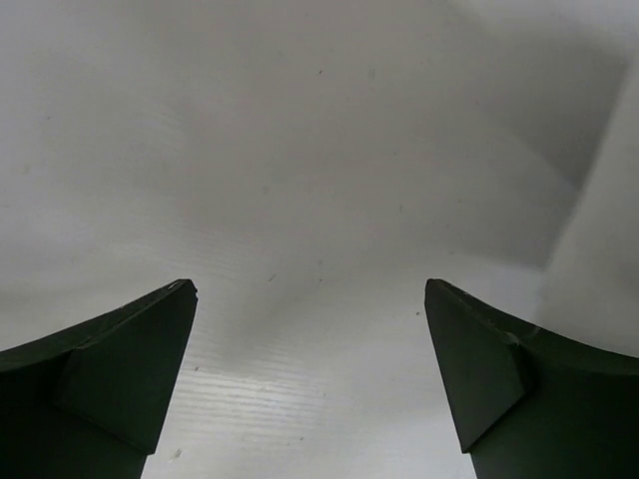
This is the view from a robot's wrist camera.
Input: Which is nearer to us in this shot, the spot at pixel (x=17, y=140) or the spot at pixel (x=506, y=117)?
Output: spot at pixel (x=17, y=140)
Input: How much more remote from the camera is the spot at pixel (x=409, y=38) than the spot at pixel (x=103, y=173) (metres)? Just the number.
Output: 0.064
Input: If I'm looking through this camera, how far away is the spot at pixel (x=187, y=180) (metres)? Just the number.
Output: 0.172
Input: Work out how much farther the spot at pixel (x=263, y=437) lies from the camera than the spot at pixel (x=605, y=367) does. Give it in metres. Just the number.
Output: 0.149
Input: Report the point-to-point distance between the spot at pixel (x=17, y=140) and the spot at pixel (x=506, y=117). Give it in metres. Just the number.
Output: 0.278
